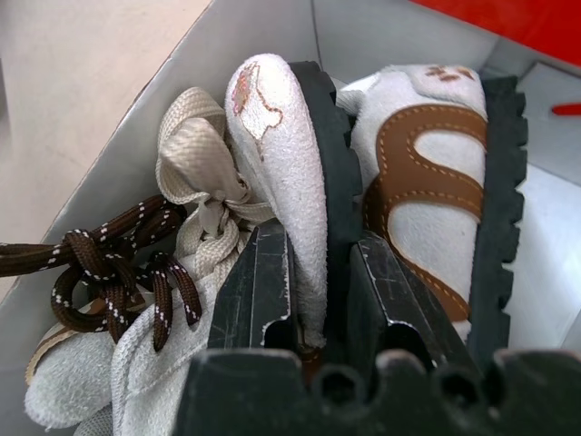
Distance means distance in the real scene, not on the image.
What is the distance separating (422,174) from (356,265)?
0.117ft

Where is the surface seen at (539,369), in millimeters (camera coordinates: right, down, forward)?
(39, 23, 54)

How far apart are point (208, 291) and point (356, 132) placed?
6.4cm

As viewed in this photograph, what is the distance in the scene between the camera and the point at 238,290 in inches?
2.65

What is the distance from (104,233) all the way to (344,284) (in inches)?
2.72

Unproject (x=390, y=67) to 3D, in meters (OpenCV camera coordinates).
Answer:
(0.035, -0.051, 0.121)

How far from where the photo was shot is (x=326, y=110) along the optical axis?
0.299 ft

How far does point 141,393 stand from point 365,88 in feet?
0.366

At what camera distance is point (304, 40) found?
0.494 feet

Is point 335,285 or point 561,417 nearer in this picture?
point 561,417

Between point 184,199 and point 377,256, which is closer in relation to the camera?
point 377,256

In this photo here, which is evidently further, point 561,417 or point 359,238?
point 359,238

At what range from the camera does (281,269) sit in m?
0.072

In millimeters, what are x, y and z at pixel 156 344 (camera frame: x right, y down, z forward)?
(-36, 35, 98)

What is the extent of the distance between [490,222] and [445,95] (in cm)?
3.9

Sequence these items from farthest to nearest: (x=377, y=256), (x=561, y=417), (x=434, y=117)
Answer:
1. (x=434, y=117)
2. (x=377, y=256)
3. (x=561, y=417)

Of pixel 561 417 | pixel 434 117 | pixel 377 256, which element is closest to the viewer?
pixel 561 417

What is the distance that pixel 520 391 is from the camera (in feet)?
0.171

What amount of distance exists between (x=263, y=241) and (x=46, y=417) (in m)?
0.079

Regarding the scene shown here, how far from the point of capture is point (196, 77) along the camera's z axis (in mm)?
111

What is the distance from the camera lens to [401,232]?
9.5 cm

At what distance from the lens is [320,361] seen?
0.090m

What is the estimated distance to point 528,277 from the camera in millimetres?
150
